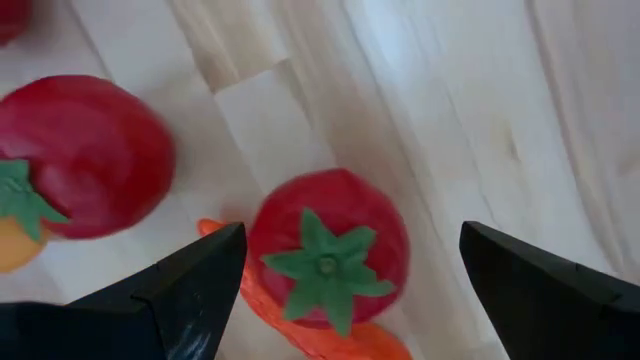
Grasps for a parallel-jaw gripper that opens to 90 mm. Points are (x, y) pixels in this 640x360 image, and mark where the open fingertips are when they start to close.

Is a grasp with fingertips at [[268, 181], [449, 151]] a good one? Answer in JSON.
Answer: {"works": false, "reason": "slips"}

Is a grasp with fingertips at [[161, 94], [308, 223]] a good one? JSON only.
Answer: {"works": false, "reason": "finger_hits_object"}

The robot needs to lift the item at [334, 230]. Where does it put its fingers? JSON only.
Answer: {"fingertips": [[233, 229], [430, 243]]}

